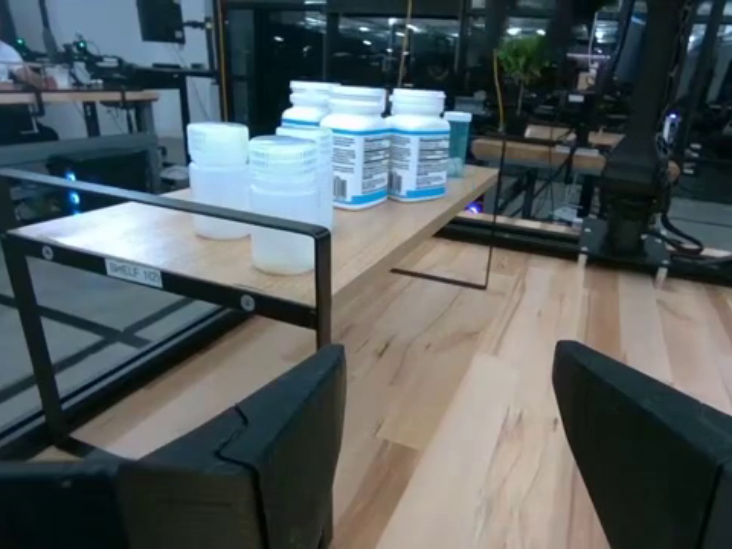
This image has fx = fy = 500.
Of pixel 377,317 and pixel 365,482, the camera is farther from pixel 377,317.
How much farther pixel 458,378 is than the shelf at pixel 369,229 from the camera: 10 cm.
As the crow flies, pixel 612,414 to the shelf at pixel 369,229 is 25 cm.
